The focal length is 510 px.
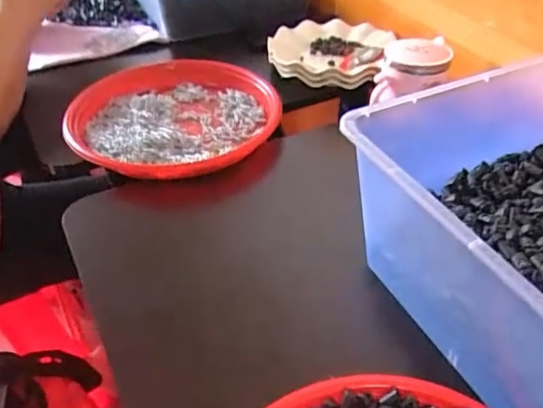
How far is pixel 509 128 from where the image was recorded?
50.7 centimetres

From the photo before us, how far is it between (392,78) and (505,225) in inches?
10.57

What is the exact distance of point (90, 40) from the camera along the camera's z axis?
81.4 cm

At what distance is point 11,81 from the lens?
629mm

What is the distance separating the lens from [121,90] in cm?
70.1

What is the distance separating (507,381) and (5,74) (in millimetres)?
617

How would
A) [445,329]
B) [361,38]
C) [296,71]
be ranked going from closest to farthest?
[445,329] < [296,71] < [361,38]

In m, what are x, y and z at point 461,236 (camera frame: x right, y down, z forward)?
(0.110, 0.018, 0.284)

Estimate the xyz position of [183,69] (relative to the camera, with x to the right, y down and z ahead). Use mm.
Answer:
(-113, -178, 692)

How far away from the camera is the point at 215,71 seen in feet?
2.264

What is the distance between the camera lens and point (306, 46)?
0.797 meters

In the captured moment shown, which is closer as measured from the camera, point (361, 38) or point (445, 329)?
point (445, 329)

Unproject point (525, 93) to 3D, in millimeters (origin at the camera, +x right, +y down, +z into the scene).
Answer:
(246, -107, 470)

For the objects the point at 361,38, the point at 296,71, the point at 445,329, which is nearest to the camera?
the point at 445,329

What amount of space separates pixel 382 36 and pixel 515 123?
0.975 feet

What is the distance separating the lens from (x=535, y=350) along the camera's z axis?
271mm

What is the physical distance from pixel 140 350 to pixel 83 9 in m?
0.612

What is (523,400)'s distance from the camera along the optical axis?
301 millimetres

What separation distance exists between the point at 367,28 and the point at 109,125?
41.0cm

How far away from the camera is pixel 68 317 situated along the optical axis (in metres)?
1.248

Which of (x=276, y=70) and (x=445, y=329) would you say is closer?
(x=445, y=329)
